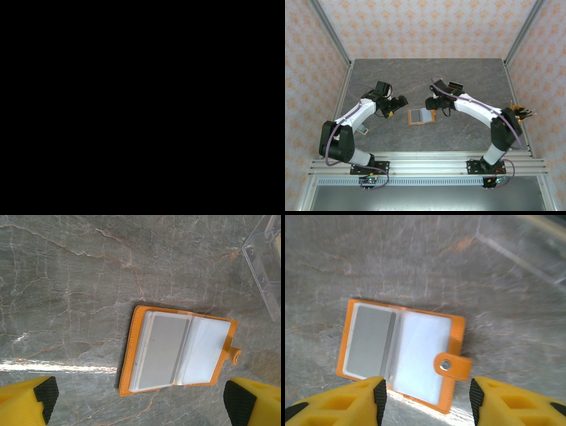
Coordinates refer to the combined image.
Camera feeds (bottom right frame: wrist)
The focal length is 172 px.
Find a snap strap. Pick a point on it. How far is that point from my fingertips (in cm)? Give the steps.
Where the fingertips would meet: at (427, 383), depth ~ 9.3 cm
Snap strap: at (452, 366), depth ~ 15.7 cm
Forward = object depth - fingertip depth = 15.7 - 9.3 = 6.4 cm
Right of the fingertips ~ 2.3 cm
Down from the fingertips ~ 0.8 cm
Straight-line distance = sqrt(forward**2 + right**2 + down**2) = sqrt(6.4**2 + 2.3**2 + 0.8**2) = 6.8 cm
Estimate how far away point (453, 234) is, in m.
0.203
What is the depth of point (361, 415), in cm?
6.2
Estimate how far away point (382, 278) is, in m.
0.225
